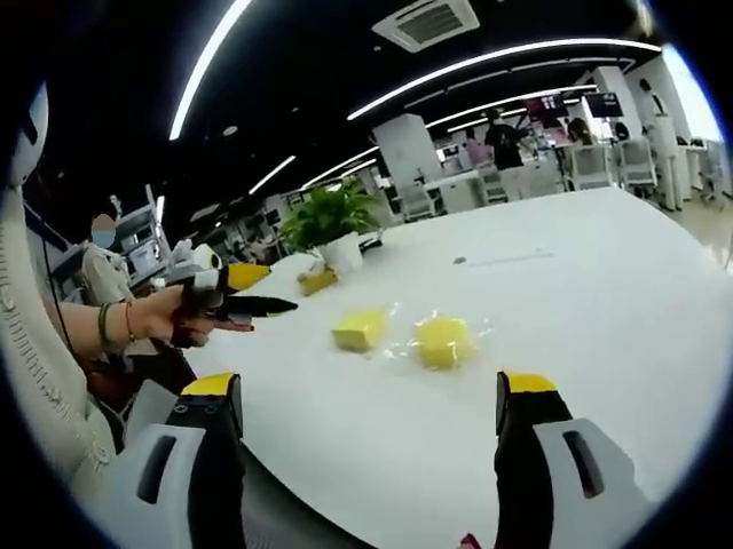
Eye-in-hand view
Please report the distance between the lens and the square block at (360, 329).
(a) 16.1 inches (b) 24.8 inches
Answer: a
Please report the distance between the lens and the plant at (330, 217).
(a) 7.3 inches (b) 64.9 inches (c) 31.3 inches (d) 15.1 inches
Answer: c
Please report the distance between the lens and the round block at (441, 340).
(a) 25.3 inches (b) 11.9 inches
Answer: b
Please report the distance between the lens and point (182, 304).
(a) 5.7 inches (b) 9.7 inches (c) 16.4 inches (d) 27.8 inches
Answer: b
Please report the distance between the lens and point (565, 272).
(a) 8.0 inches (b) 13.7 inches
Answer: b
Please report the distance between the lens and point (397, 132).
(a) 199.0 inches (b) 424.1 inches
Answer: a
